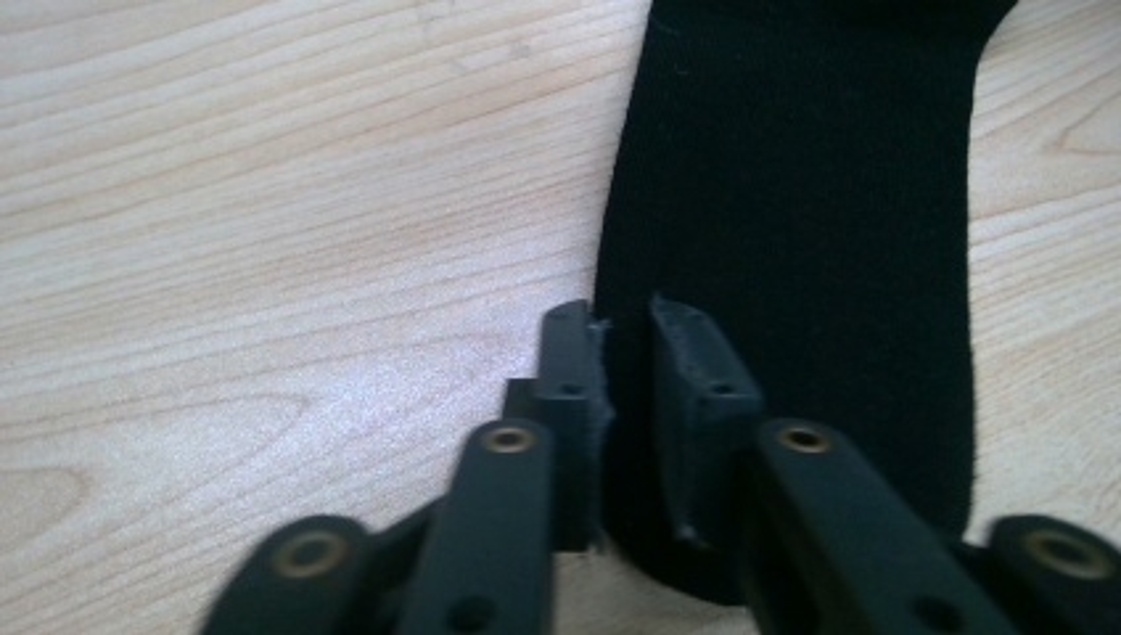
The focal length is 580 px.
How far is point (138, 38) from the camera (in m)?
0.139
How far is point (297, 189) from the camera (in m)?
0.127
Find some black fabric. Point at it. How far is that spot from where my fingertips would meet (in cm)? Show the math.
Where the fingertips would meet: pixel (609, 356), depth: about 11.4 cm
Black fabric: pixel (783, 220), depth: about 11.3 cm
Ahead = object depth - fingertip depth = 11.3 - 11.4 = -0.1 cm
Right of the fingertips: about 3.4 cm
Down from the fingertips: about -2.7 cm
Straight-line distance = sqrt(ahead^2 + right^2 + down^2) = sqrt((-0.1)^2 + 3.4^2 + (-2.7)^2) = 4.3 cm
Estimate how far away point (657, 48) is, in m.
0.137
